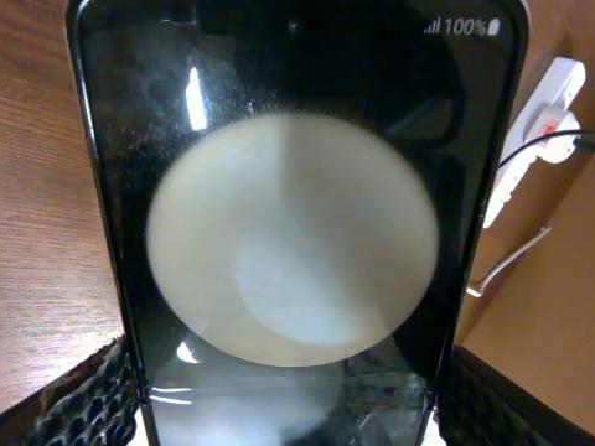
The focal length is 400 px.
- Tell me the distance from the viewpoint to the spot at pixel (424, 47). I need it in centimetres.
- 6.9 cm
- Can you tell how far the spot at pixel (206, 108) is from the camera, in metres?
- 0.073 m
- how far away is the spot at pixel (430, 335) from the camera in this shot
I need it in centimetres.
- 9.1 cm
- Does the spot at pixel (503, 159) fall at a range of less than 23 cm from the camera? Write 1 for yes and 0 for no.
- 0
